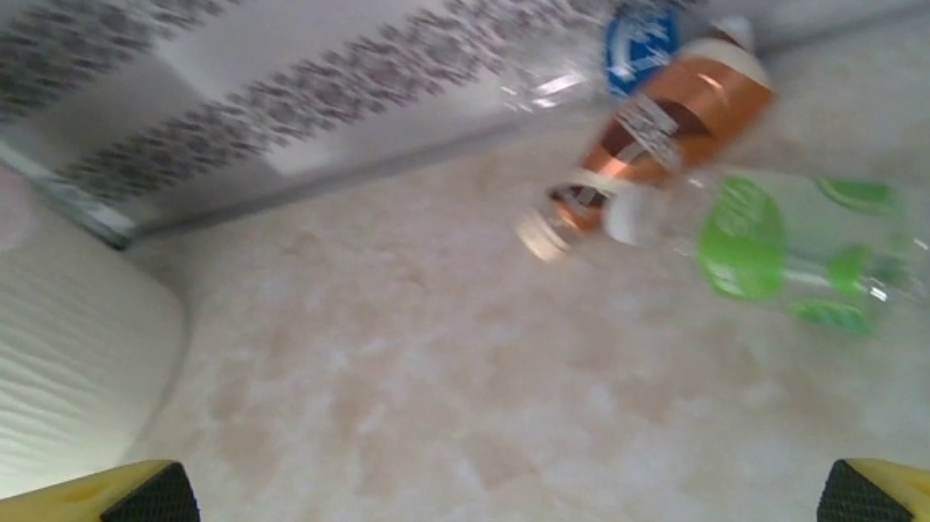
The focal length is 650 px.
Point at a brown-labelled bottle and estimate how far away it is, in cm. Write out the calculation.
Location: (699, 102)
Opposite edges: (530, 247), (753, 54)
Apparent size = √((753 − 530)² + (247 − 54)²) = 295 px
True size ≈ 16.3 cm
Distance = focal length × true size / apparent size = 650 × 16.3 / 295 = 35.9 cm
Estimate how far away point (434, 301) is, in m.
0.444
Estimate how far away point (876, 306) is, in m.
0.258
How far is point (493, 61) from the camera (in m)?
0.490
